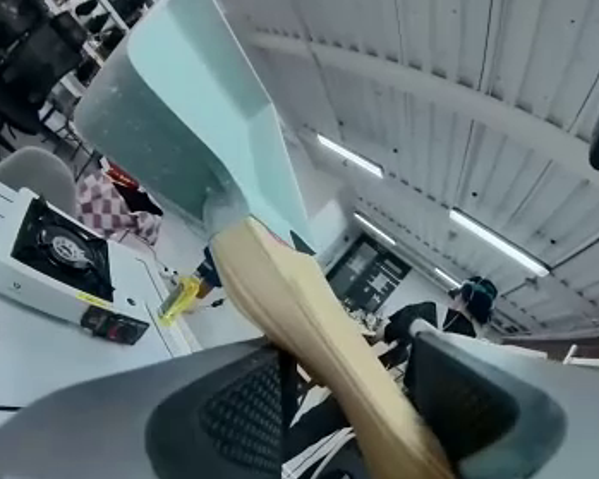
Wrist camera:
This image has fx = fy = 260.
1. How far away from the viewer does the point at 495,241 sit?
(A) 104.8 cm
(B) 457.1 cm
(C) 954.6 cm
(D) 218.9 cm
D
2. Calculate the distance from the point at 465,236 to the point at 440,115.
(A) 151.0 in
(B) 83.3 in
B
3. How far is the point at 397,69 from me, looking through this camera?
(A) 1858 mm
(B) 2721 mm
A
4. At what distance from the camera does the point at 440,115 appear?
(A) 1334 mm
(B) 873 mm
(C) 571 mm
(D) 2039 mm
D
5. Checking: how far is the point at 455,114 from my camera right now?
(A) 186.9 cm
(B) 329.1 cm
A
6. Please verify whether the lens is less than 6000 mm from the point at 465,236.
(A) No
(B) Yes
B
